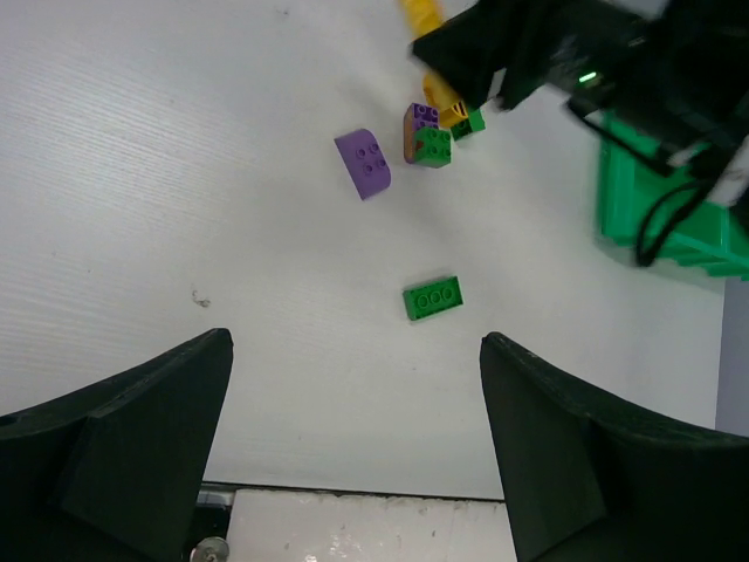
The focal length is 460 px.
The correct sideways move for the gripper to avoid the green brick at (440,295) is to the left.
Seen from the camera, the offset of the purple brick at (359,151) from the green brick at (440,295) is 8.1 cm left, 13.3 cm up and 4.6 cm back.
